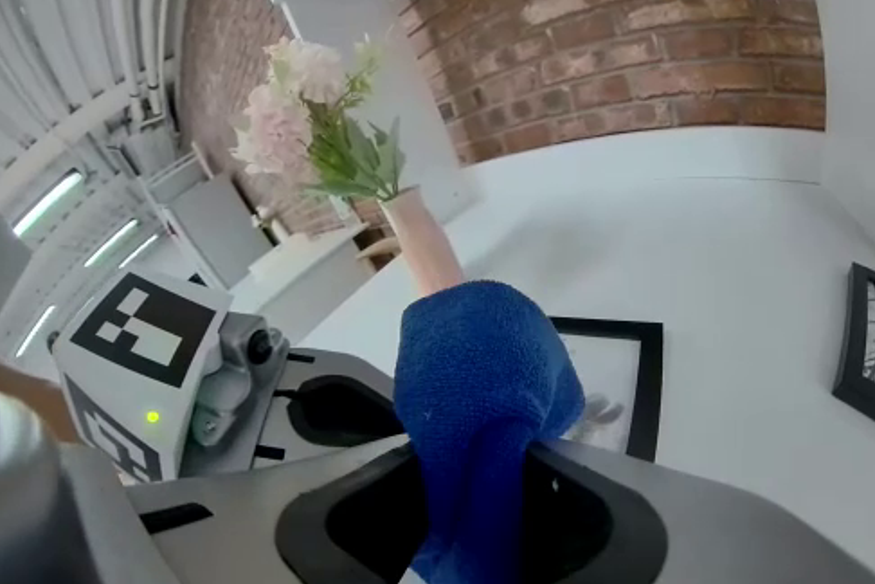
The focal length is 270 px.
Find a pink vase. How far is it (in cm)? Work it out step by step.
Position in the image: (431, 258)
Endpoints: (402, 250), (444, 232)
Size in pixels = sqrt((444 - 402)^2 + (250 - 232)^2) = 46 px
True size ≈ 4.8 cm
Depth = focal length * true size / size in pixels = 270 * 4.8 / 46 = 28.2 cm
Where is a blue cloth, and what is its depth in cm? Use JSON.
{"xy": [487, 379], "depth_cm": 8.9}
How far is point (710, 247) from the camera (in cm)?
22.3
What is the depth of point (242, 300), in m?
0.961
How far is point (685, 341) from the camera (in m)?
0.164
